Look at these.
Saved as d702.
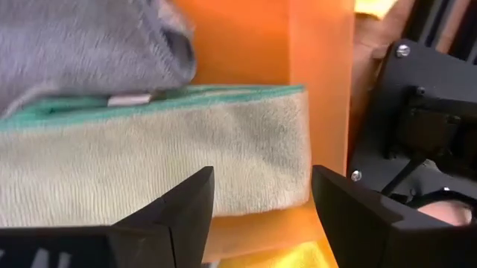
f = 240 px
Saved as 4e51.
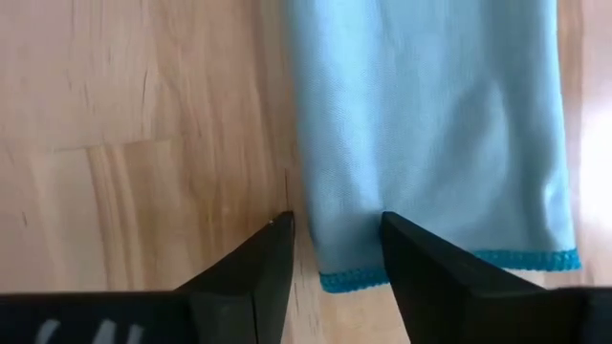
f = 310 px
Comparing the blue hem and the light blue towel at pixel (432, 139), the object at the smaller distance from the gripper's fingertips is the blue hem.
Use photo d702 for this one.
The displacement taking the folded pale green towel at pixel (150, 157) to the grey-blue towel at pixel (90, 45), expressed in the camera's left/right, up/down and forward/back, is 26 mm to the left, 62 mm up and 17 mm back.
